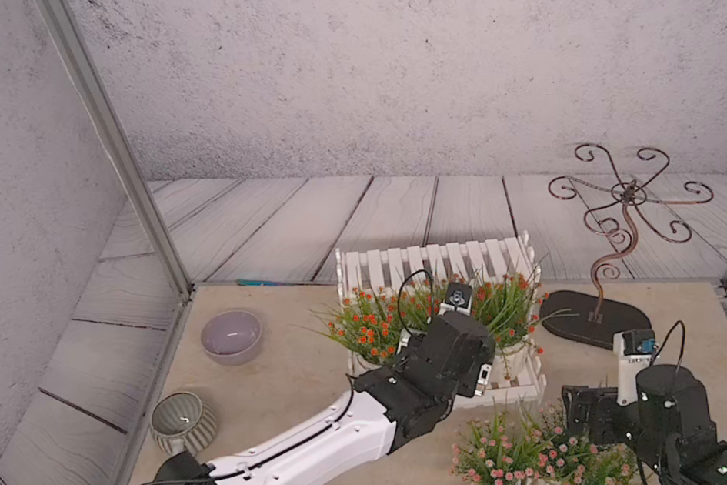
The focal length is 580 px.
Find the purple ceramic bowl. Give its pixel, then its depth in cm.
(228, 336), 110.3 cm
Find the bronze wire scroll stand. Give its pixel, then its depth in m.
(630, 195), 0.923 m
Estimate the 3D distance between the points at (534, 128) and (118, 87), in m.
0.689
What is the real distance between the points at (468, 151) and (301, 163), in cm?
30.2
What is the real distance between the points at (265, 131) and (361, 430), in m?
0.668
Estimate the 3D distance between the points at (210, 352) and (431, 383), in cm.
58.3
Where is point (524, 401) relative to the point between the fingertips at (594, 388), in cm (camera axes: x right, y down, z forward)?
-9.4, 2.2, 2.6
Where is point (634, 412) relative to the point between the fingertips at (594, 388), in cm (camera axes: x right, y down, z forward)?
1.2, 1.5, -12.5
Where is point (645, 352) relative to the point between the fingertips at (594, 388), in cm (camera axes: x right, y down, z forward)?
2.5, -5.6, -12.6
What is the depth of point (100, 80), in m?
0.926
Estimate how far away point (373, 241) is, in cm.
118.5
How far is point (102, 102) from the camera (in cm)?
93.7
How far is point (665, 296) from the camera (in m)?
1.226
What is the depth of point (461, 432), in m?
0.876
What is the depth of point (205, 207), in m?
1.127
